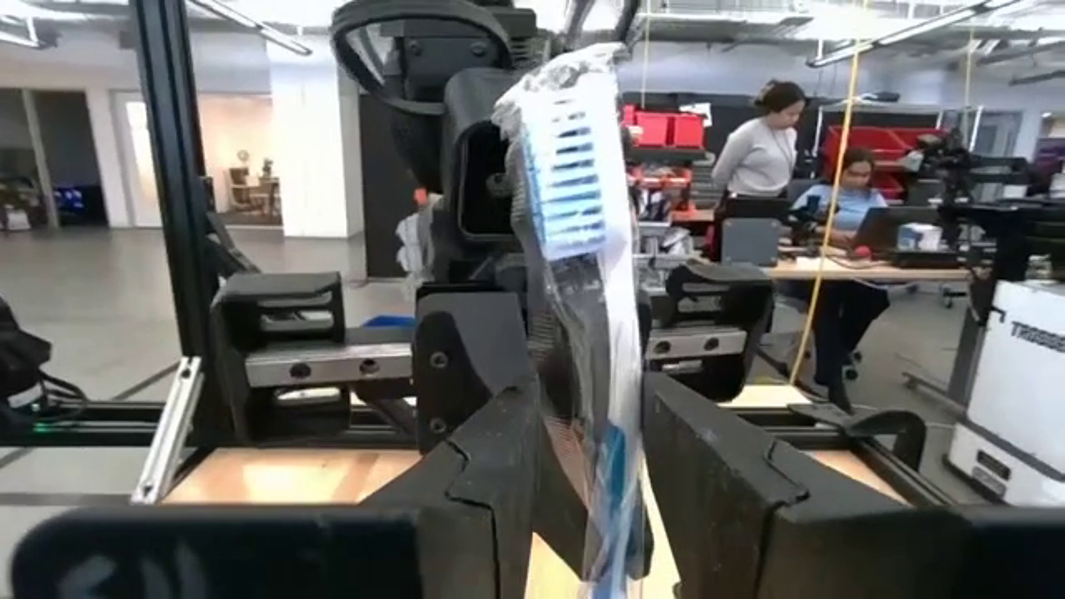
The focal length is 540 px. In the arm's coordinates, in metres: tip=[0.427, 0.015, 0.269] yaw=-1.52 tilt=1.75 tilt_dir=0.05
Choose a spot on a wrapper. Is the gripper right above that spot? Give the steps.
Wrapper: at (586, 300)
Going straight down, the gripper lands at: (586, 392)
Offset right in the image ≈ 0.000 m
Offset up in the image ≈ -0.003 m
Image right, in the arm's axes = (cos(yaw), sin(yaw)) = (cos(-1.52), sin(-1.52)) = (0.051, -0.999)
Image up, in the arm's axes = (-sin(yaw), cos(yaw)) = (0.999, 0.051)
Move = offset right * image right + offset up * image up = 0.000 * (0.051, -0.999) + (-0.003) * (0.999, 0.051) = (-0.003, 0.000) m
New position = tip + move = (0.427, 0.015) + (-0.003, 0.000) = (0.424, 0.015) m
Distance to move = sqrt((-0.003)^2 + 0.000^2) = 0.003 m
Lined up (within 0.02 m)? 0.003 < 0.02, so yes
